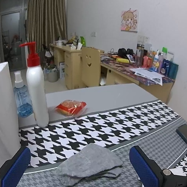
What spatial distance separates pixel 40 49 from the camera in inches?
124.61

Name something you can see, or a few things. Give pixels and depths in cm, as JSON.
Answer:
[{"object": "white pump bottle", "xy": [37, 93], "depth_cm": 22.8}, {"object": "red snack packet", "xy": [71, 107], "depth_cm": 31.7}, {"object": "crumpled grey sock", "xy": [90, 165], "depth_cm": 16.6}, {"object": "blue spray bottle", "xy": [21, 97], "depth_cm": 27.6}, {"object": "houndstooth tablecloth", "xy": [98, 128], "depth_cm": 28.9}]

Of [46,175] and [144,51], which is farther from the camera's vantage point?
[144,51]

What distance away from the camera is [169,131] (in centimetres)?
30.0

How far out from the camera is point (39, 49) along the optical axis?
315.7 cm

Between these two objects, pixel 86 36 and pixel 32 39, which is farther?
pixel 32 39

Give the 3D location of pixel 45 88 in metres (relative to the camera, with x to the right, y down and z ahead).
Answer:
(-0.909, -0.125, 2.176)

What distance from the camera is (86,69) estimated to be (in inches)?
48.56

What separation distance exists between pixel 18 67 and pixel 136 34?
3451 mm

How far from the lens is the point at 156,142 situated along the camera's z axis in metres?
0.260

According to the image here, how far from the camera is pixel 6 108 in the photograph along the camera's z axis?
6.50 inches

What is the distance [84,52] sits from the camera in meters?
1.178

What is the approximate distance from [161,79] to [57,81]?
2.148 meters

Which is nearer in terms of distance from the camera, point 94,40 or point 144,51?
point 144,51

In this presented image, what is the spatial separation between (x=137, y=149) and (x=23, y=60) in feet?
12.919

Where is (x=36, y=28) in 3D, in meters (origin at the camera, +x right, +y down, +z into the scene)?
(-1.562, -1.992, 2.853)

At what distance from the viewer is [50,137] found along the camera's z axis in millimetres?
244

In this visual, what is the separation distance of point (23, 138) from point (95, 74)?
93.1 centimetres
